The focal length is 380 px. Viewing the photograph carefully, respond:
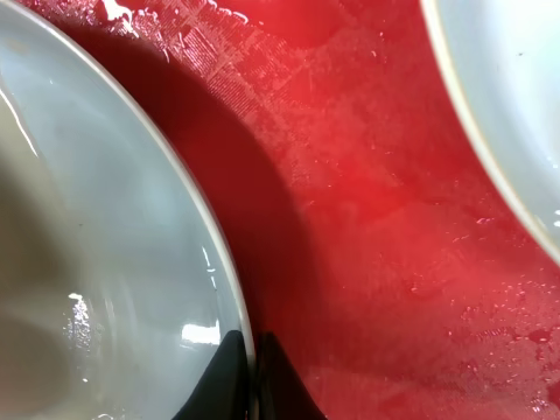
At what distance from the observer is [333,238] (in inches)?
3.55

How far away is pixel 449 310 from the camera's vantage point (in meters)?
0.089

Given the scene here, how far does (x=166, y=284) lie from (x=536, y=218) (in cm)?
8.6

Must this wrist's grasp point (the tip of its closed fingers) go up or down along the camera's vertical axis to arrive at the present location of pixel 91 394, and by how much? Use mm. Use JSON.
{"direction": "down", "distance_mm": 23}

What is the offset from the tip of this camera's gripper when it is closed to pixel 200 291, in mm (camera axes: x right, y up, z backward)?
(-13, 13, -2)

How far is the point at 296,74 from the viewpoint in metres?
0.083

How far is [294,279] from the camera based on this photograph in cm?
9.5

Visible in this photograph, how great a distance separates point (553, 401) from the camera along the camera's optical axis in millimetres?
90

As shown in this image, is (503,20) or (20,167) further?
(20,167)

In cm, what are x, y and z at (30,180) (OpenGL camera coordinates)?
(-6.9, 0.8, -9.9)

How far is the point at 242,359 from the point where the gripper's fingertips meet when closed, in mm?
18

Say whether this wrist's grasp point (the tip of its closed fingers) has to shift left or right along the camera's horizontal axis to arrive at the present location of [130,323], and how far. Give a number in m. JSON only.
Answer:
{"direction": "left", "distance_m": 0.035}

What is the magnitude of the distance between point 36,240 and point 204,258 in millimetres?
52

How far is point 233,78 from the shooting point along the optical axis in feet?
0.281

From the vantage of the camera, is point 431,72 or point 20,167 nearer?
point 431,72

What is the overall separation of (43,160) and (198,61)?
0.051 metres

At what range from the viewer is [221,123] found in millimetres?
89

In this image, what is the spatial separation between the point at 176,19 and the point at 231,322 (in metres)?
0.075

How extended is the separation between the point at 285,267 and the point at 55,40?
0.080 m

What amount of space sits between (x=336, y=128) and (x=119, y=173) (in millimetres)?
55

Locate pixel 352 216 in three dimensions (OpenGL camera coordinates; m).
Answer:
(0.016, -0.001, -0.088)

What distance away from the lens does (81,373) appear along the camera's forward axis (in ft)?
0.369

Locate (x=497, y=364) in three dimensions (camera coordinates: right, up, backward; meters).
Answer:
(0.049, -0.035, -0.090)

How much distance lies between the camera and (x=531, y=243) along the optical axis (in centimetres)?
8.2
